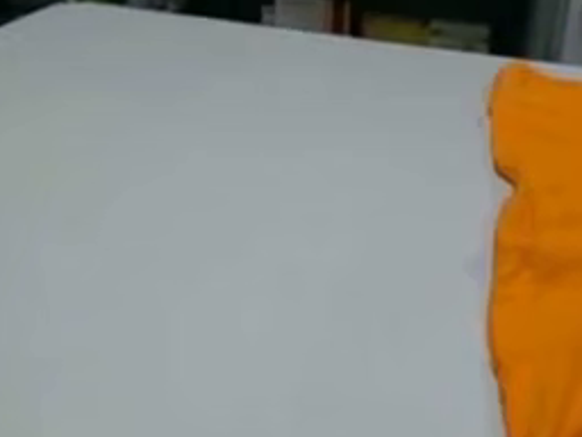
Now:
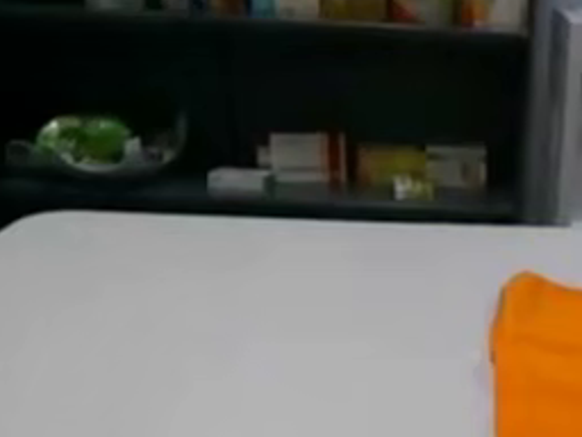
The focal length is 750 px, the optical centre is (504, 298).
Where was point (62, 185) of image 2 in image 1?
hidden
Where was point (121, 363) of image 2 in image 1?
[157, 115]
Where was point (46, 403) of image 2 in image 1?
[95, 134]
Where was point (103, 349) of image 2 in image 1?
[140, 105]
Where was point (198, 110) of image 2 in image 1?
out of view
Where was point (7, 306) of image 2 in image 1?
[50, 68]
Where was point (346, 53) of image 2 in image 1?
out of view
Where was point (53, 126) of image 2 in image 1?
out of view
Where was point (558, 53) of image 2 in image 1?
out of view
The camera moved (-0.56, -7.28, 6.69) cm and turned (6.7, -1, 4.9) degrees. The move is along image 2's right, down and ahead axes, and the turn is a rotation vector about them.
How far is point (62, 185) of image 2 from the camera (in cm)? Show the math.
Same point in image 1: hidden, so can't triangulate
Estimated depth: about 163.8 cm
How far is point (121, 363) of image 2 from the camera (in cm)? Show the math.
Same point in image 1: (157, 115)
Lens distortion: small
Corrected for the turn = (157, 115) rotated by (-6.7, 1, -4.9) degrees = (169, 235)
Disparity in y = 235 - 363 = -128 px
Pixels from centre = 235 - 298 = -63 px
Depth = (focal length * move down - pixels from centre * move ahead) / disparity = (750 * (-7.28) - (-63) * 6.69) / (-128) = (-5460 - (-421.47)) / (-128) = -5038.53 / (-128) = 39.4 cm
